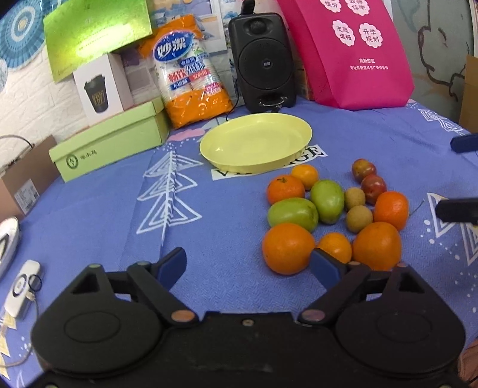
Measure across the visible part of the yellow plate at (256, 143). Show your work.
Real size ≈ 17.8 cm
Edges: (201, 154), (312, 133)
Size in the image = √((312 − 201)² + (154 − 133)²) = 113 px
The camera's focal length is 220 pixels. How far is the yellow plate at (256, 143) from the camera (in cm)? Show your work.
Distance = focal length × real size / size in the image = 220 × 17.8 / 113 = 34.7 cm
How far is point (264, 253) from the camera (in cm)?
17.1
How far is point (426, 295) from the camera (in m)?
0.053
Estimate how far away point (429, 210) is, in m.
0.181
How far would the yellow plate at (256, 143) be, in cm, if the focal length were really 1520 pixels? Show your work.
Distance = focal length × real size / size in the image = 1520 × 17.8 / 113 = 239.4 cm
